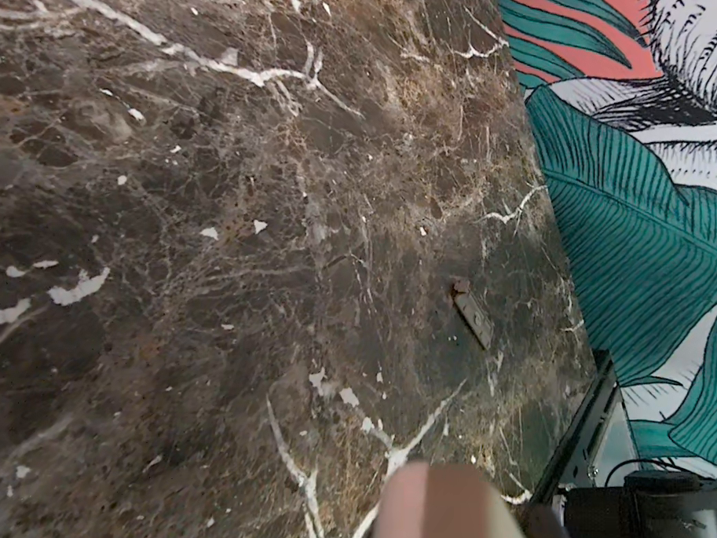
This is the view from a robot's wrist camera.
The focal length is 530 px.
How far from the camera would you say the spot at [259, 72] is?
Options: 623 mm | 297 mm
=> 297 mm
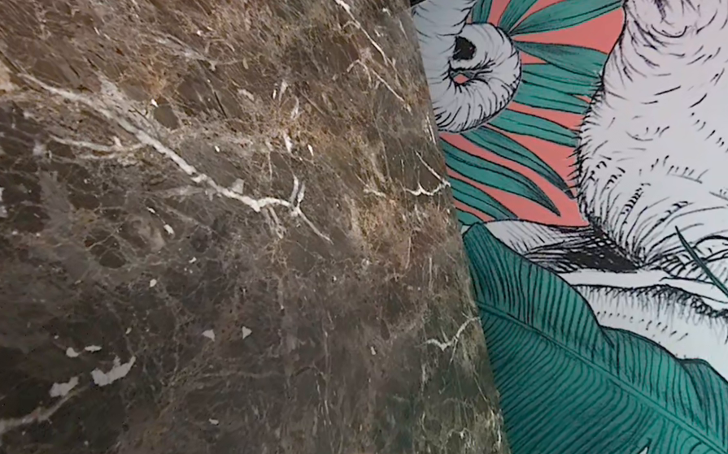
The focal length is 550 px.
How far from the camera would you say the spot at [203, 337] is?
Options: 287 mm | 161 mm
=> 287 mm
